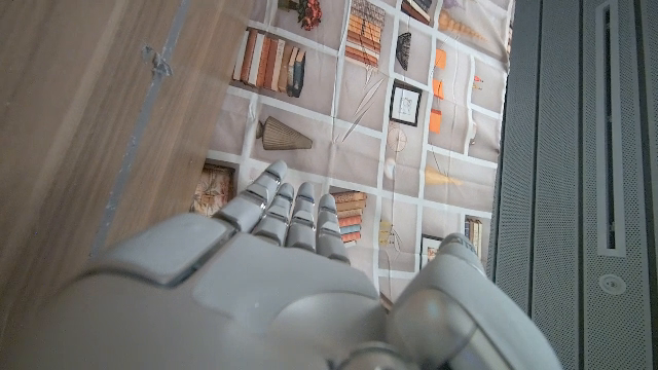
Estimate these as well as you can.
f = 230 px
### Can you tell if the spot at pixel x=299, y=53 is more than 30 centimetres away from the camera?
Yep

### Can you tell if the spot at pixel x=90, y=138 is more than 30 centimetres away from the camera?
Nope

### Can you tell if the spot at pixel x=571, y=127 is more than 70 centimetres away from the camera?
Yep

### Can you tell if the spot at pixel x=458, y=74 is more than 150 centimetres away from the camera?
Nope

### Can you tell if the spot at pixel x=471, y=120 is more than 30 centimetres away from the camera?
Yep

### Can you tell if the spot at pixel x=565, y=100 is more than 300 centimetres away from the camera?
Nope

